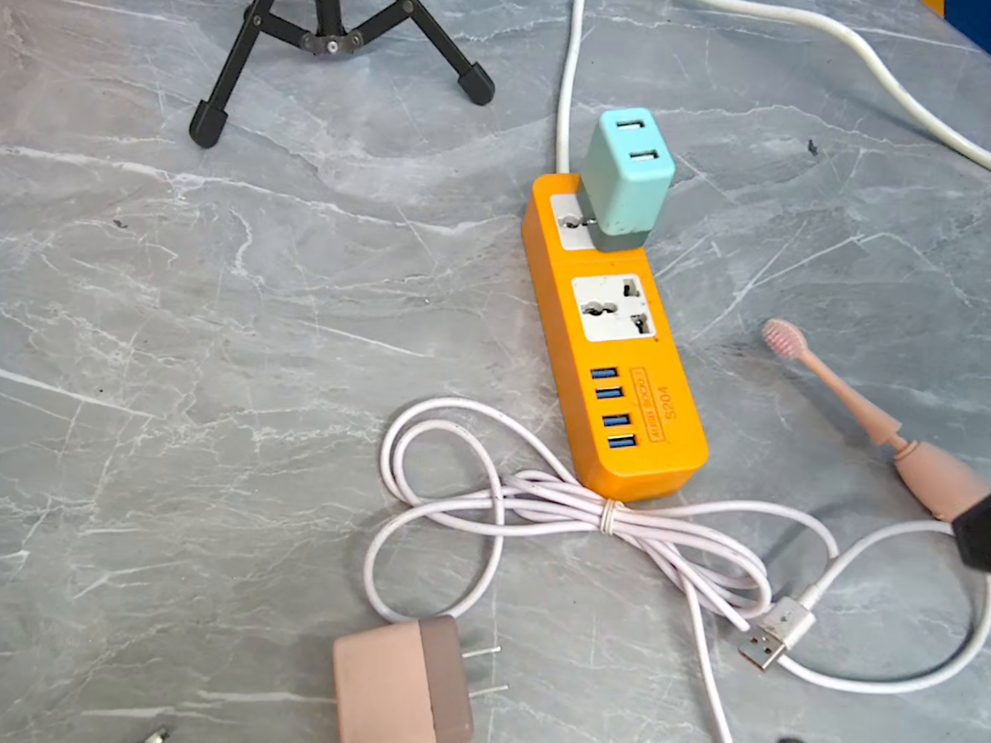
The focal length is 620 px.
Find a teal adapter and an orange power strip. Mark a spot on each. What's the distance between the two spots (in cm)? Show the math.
Teal adapter: pixel (626, 175), depth ≈ 26.1 cm
Orange power strip: pixel (638, 446), depth ≈ 25.8 cm
Difference in the image plane ≈ 10.8 cm
Depth difference = 26.1 - 25.8 = 0.3 cm
Distance = sqrt(difference in the image plane^2 + depth difference^2) = sqrt(10.8^2 + 0.3^2) = 10.8 cm
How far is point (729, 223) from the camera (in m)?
0.358
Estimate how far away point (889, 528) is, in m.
0.284
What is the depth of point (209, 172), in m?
0.339
